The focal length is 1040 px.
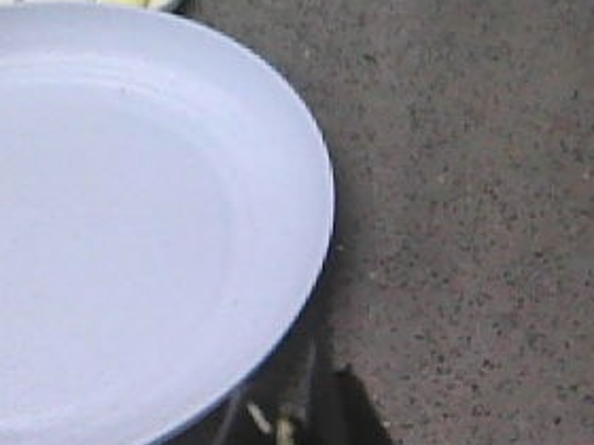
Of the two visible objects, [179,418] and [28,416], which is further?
[28,416]

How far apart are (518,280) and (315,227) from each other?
7.9 cm

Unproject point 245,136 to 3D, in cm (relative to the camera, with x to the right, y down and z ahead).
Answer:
(-2.0, -3.3, 40.4)

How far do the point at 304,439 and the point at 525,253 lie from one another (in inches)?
11.71

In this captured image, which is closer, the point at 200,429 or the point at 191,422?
the point at 191,422

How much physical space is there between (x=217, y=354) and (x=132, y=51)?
0.153 m

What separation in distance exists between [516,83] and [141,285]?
0.614 feet

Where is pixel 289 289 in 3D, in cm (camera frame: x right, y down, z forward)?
(-0.2, 2.2, 34.2)

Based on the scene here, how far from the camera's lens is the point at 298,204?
370mm

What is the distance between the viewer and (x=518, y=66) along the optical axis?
1.494 ft

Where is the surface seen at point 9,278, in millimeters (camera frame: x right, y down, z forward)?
(-103, 20, 375)

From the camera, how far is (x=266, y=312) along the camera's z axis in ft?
1.117

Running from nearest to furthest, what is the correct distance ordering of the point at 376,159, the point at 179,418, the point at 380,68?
1. the point at 179,418
2. the point at 376,159
3. the point at 380,68

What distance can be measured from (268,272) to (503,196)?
0.344 feet

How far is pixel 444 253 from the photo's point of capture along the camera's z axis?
1.263 feet

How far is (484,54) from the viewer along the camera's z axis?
0.461 m

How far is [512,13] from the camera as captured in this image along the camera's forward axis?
0.481 meters

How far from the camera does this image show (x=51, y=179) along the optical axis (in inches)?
15.96

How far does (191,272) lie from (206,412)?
2.92 inches

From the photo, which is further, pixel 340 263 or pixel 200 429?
pixel 340 263

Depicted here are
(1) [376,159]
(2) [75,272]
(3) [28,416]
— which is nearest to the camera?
(3) [28,416]

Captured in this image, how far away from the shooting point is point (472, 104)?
0.438m

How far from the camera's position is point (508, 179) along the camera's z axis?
1.346ft
